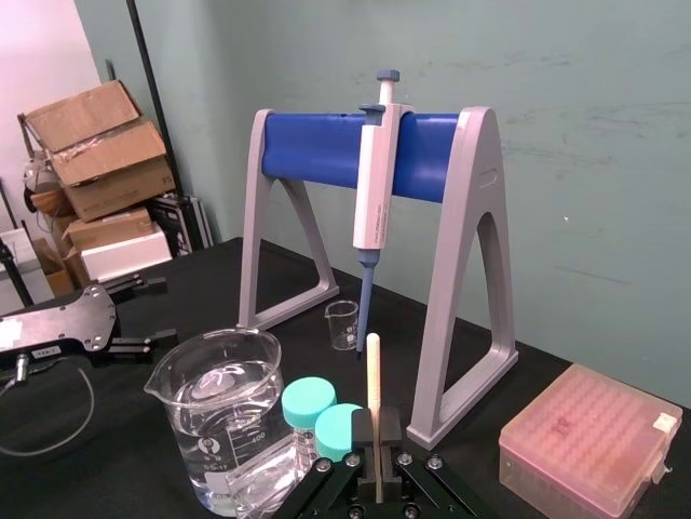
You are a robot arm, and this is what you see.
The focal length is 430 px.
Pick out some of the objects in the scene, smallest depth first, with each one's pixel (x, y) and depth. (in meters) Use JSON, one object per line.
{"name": "plastic bottle turquoise cap", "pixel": [333, 427], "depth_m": 0.238}
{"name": "plastic bottle turquoise cap", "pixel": [303, 400], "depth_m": 0.262}
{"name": "small glass beaker", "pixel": [220, 390], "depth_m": 0.314}
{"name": "blue gray pipette stand", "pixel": [454, 161], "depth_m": 0.316}
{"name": "blue white pipette", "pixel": [379, 135], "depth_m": 0.340}
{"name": "small glass beaker", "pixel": [341, 316], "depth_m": 0.495}
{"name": "white box", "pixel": [26, 260], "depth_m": 1.132}
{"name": "cardboard box", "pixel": [107, 158], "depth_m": 1.624}
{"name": "white box", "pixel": [103, 264], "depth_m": 1.634}
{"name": "cardboard box", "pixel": [118, 227], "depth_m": 1.663}
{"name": "cardboard box", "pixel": [73, 263], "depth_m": 1.676}
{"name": "cardboard box", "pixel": [57, 277], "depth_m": 1.954}

